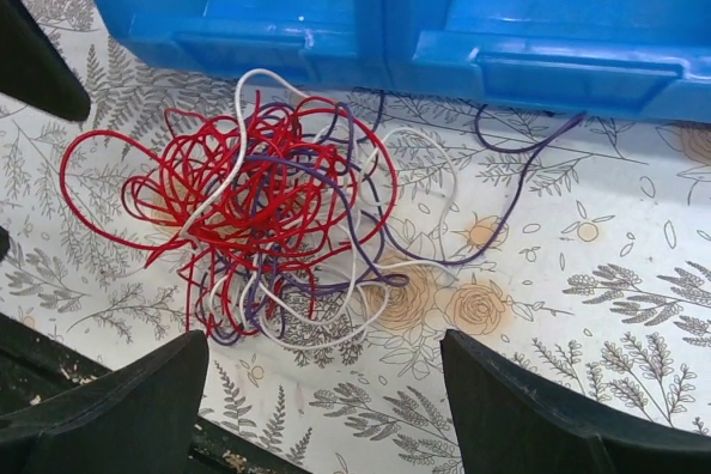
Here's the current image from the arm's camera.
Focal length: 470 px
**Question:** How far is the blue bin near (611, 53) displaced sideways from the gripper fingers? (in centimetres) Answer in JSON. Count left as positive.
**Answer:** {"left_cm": -11.1}

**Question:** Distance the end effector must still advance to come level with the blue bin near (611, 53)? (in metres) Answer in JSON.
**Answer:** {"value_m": 0.104}

